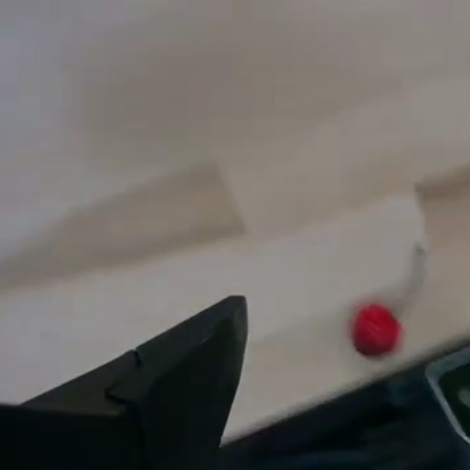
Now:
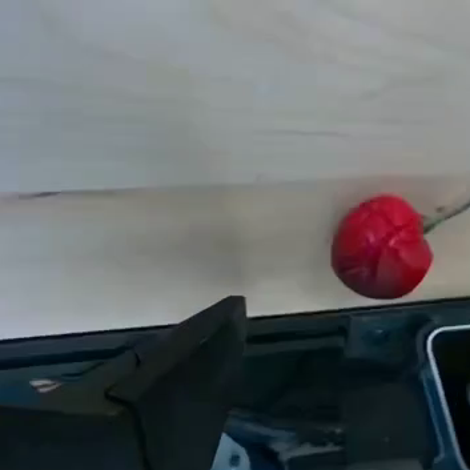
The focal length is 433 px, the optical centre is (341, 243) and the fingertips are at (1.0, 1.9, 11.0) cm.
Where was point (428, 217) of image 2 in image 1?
[396, 305]
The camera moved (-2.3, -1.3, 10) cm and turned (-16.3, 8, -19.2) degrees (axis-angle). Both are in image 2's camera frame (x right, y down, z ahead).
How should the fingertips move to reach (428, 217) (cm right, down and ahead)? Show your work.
In image 1: (396, 305)
Lens distortion: small
Corrected for the turn = (396, 305) rotated by (16.3, -8, 19.2) degrees = (333, 188)
Disparity in x = 333 - 428 = -95 px
Pixels from centre = 333 - 341 = -8 px
Depth = (focal length × move right - pixels from centre × move ahead) / disparity = (433 × (-2.3) - (-8) × 10) / (-95) = (-995.9 - (-80)) / (-95) = -915.9 / (-95) = 9.6 cm
Right of the camera = (x - centre x) × depth / focal length = (428 - 341) × 9.6 / 433 = 1.9 cm
Down from the camera = (y - centre y) × depth / focal length = (217 - 243) × 9.6 / 433 = -0.6 cm
From the fingertips = (right, down, depth) - fingertips = (1.9, -0.6, 9.6) - (1.0, 1.9, 11.0) = (0.9, -2.5, -1.4) cm
Between the fingers? no
